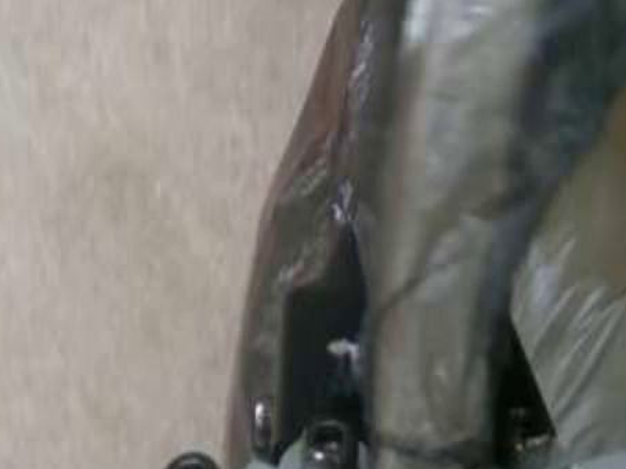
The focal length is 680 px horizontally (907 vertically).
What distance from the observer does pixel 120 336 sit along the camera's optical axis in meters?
0.303

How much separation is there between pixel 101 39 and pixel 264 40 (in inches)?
3.31

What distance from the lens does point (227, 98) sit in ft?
1.154

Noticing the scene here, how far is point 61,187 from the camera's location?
0.319 m

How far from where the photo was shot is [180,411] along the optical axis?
0.298 meters

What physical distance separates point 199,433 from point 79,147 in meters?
0.120

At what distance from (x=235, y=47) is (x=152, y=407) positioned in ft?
0.490

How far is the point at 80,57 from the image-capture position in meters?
0.343

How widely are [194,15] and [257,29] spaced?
34 mm

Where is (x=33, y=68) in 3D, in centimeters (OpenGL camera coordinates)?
(-13.8, 6.1, -33.6)

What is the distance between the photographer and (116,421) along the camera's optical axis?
0.954ft

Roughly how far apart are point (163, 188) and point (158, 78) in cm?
4.7

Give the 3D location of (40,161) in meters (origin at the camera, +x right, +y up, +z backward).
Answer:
(-0.129, 0.026, -0.321)

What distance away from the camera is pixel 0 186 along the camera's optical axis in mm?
314

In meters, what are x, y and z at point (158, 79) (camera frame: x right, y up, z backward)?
(-0.078, 0.058, -0.347)

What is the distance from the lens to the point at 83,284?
307 millimetres

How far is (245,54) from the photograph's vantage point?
0.362 m
